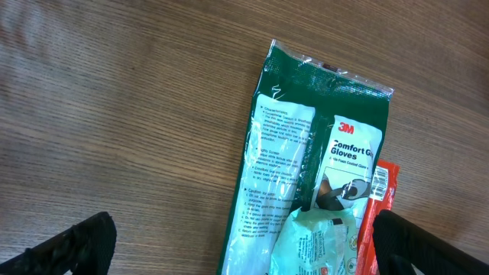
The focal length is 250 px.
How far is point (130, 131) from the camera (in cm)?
18.9
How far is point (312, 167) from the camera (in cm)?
21.4
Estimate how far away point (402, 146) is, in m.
0.259
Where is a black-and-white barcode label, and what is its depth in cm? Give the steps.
Location: (380, 174)
Endpoints: (376, 199), (382, 168)
Size in pixels = √((382 − 376)² + (199 − 168)²) = 32 px
Physical size ≈ 3.0 cm
Depth = focal length × physical size / size in pixels = 250 × 3.0 / 32 = 23.4 cm
